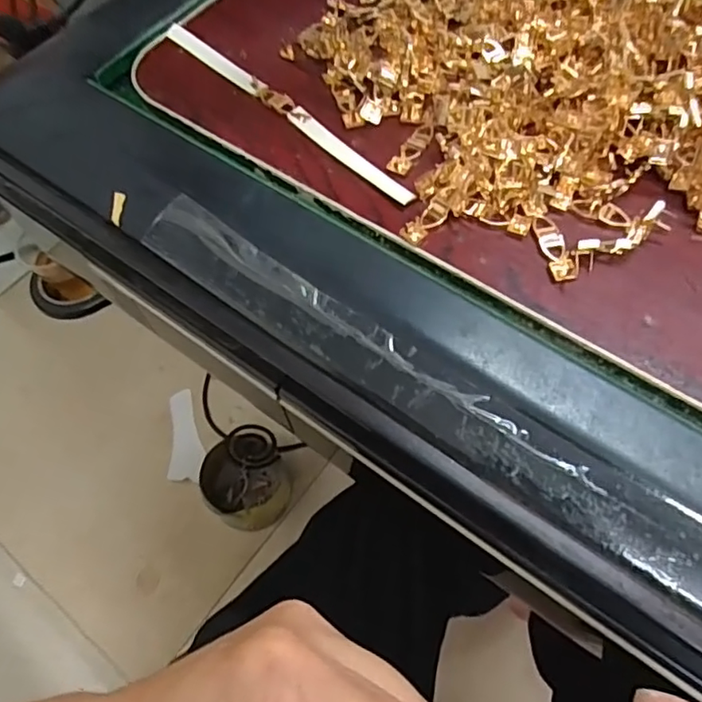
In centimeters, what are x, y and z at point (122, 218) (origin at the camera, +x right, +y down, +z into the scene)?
(-12.5, -7.3, 32.0)

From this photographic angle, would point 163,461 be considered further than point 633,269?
Yes

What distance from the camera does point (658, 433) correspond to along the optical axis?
0.807ft

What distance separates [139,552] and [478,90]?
0.965 metres

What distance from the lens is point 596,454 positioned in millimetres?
245

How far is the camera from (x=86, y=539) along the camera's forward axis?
1.051 metres

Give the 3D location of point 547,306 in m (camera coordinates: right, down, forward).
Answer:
(0.092, -0.021, 0.276)

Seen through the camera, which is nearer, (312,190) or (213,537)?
(312,190)

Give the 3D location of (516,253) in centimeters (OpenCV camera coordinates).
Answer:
(8.2, -4.8, 29.1)

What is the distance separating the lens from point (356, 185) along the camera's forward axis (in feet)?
1.041

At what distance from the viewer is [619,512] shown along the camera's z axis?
0.776 feet

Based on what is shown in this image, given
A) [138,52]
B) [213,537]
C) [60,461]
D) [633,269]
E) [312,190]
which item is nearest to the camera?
[633,269]

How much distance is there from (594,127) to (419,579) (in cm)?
36.0

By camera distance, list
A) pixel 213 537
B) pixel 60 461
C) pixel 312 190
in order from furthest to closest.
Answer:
pixel 60 461, pixel 213 537, pixel 312 190

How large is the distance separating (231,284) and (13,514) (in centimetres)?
99.2

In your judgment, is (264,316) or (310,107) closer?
(264,316)

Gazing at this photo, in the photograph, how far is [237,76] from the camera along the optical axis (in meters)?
0.360

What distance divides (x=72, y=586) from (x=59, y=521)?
11.4 cm

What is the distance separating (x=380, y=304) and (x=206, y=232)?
10.2 centimetres

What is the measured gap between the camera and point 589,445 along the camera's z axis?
24.6 cm

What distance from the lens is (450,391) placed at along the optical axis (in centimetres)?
26.3

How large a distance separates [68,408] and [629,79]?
1.030 metres

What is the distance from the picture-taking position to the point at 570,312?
0.898 ft
